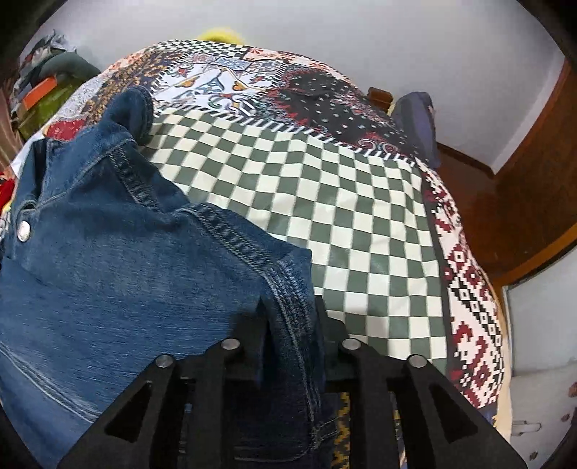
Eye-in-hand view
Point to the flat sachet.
Not in this picture.

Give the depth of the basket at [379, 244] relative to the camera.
Basket not found.

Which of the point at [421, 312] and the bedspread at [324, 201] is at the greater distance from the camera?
The bedspread at [324, 201].

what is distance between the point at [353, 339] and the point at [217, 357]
2.0 inches.

